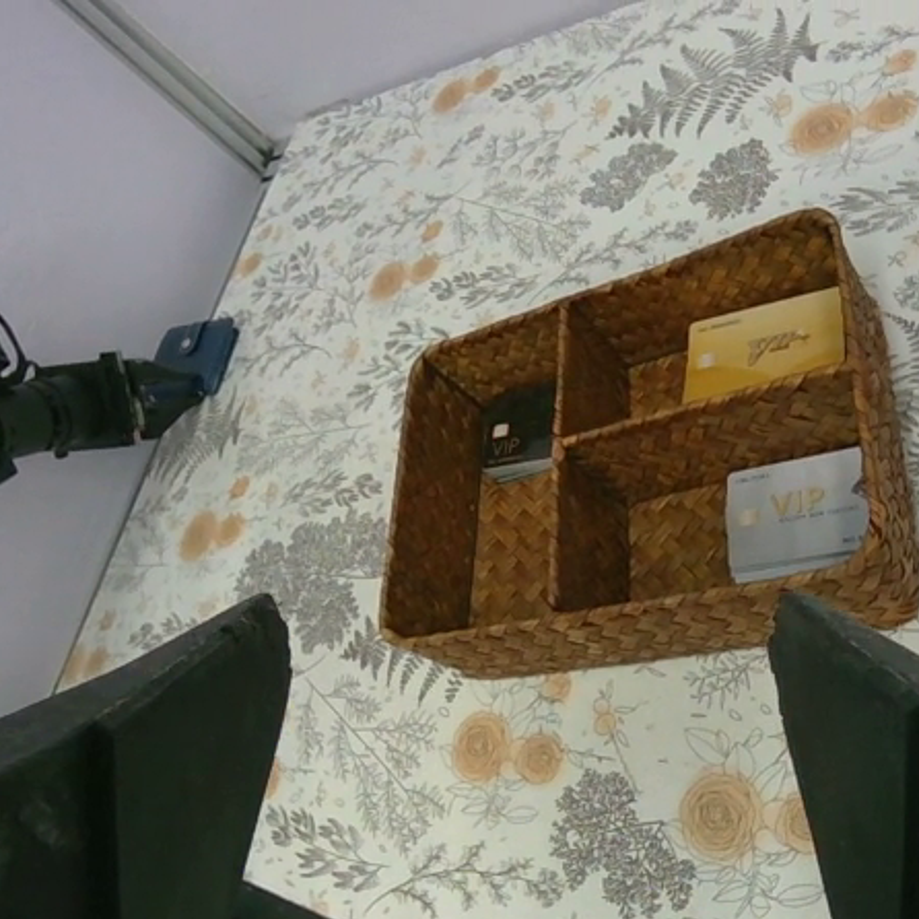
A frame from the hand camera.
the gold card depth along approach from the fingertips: 288 mm
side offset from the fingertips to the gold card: 126 mm to the right
